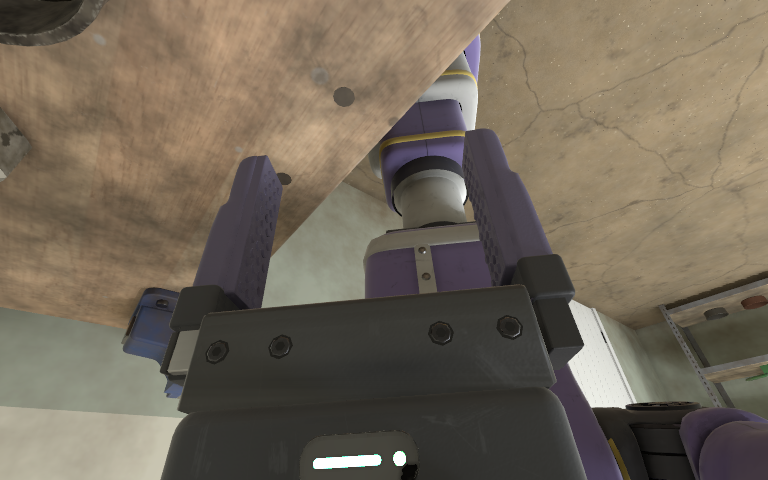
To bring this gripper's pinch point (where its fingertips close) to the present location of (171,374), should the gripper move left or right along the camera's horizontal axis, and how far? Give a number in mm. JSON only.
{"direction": "left", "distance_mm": 42}

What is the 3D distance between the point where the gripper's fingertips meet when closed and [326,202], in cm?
134.2

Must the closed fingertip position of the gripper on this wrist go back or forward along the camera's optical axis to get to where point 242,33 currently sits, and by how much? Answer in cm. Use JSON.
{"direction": "forward", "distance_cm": 13.0}

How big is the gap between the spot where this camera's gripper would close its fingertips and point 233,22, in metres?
0.206

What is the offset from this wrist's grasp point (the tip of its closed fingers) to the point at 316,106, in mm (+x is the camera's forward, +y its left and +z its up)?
(181, 54, 90)

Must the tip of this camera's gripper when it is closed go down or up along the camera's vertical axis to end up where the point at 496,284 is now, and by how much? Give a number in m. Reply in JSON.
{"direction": "down", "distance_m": 0.042}

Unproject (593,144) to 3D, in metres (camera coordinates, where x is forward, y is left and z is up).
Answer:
(1.477, -0.893, 0.407)

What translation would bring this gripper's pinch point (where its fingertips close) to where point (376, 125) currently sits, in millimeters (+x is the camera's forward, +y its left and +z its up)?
(199, 1, 79)

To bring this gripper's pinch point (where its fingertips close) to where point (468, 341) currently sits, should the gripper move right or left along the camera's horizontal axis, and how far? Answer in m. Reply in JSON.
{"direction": "right", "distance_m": 0.022}

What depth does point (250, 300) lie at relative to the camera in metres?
0.098

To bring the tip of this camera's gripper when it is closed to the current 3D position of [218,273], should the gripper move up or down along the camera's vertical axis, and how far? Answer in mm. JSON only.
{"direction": "down", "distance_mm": 38}

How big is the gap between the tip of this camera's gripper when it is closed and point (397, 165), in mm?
406

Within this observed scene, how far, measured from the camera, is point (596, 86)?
1.261m

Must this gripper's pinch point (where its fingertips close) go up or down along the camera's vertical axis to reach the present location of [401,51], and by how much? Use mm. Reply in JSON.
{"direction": "up", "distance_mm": 119}

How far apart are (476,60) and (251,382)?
716 millimetres

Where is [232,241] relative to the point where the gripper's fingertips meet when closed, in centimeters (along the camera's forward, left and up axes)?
(-2.8, 3.7, -3.0)

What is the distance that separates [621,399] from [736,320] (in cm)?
139.6

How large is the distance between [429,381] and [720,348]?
3.980 metres

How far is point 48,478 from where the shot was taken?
0.616 meters

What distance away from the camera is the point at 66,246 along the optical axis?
45.2 centimetres
